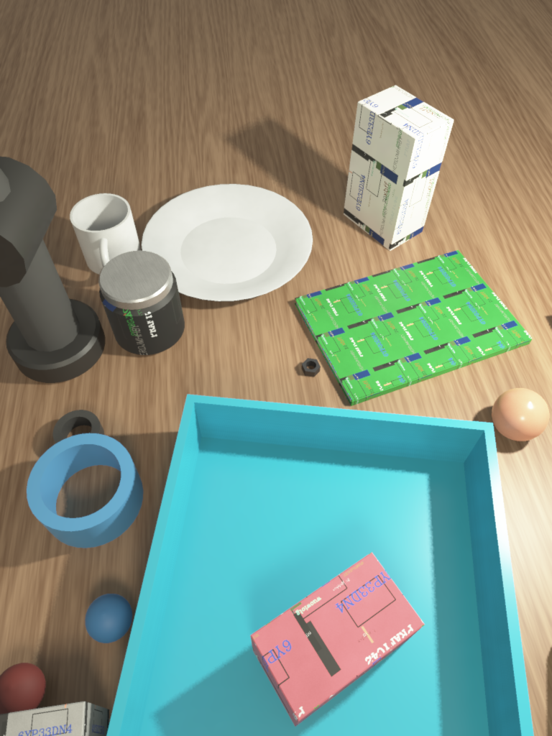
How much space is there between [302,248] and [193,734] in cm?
56.1

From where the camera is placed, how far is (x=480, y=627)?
500 millimetres

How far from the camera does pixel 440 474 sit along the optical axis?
0.590m

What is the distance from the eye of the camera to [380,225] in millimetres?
775

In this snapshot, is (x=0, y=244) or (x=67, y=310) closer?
(x=0, y=244)

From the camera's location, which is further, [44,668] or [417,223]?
[417,223]

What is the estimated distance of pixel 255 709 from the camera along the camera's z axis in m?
0.467

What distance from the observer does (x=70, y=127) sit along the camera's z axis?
3.143 feet

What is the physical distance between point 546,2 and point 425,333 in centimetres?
103.9

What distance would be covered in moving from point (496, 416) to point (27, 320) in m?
0.508

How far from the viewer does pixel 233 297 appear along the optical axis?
706 millimetres

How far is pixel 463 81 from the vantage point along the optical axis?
3.449ft

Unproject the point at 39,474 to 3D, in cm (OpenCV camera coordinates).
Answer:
(-22.7, 10.2, 53.8)

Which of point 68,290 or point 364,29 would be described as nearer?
point 68,290

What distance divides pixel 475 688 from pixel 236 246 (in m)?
0.583

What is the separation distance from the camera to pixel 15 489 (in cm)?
58.0

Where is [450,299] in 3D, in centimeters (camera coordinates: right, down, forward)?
(22.4, -8.8, 72.1)

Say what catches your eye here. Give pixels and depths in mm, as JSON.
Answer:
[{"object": "nut", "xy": [310, 363], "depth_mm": 669}]
